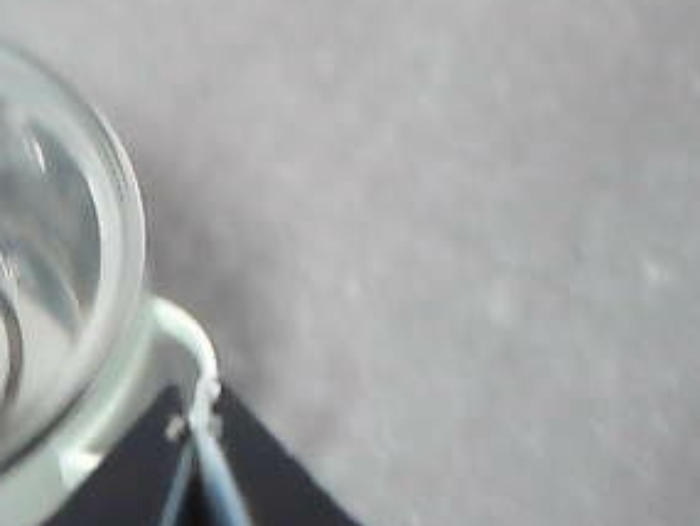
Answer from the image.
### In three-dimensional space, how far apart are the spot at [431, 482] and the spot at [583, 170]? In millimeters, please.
215 mm

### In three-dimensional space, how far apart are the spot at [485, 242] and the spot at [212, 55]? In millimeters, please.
197 mm

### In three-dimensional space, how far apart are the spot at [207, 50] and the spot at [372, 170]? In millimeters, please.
129 mm

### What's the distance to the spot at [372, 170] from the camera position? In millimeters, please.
617 mm

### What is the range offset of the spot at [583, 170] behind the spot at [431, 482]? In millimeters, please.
124 mm

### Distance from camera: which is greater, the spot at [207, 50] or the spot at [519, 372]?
the spot at [207, 50]

